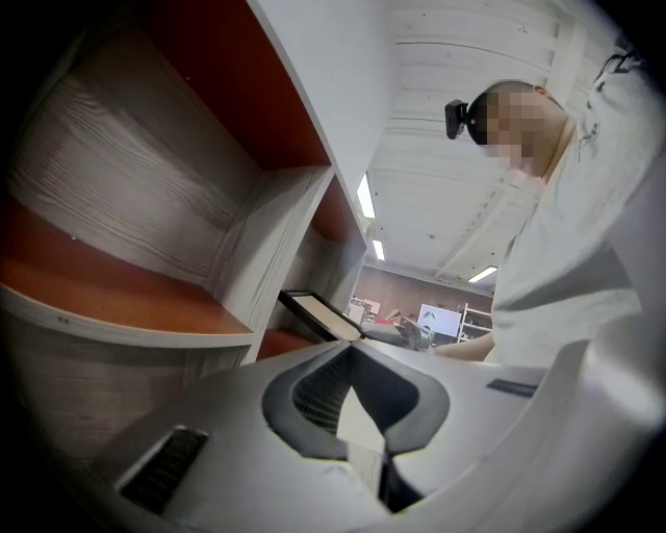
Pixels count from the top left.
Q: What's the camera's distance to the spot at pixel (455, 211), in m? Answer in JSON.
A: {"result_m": 2.057}
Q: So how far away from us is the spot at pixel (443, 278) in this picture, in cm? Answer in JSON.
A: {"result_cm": 430.2}
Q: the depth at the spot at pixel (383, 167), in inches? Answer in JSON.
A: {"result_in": 73.3}
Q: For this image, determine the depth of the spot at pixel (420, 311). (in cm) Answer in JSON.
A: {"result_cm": 427.5}
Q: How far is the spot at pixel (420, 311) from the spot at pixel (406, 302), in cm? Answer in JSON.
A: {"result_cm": 53.0}
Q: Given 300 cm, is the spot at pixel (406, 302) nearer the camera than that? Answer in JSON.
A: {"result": false}
